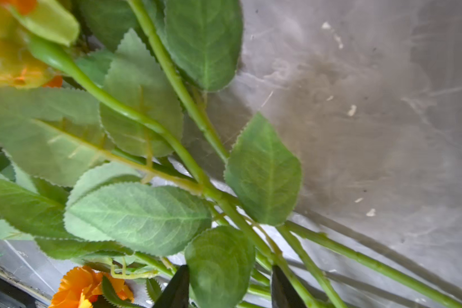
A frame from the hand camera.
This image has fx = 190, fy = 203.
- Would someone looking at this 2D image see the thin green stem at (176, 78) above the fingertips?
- Yes.
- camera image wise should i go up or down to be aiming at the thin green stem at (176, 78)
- Up.
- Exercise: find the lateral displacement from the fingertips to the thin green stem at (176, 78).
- 0.023 m left.
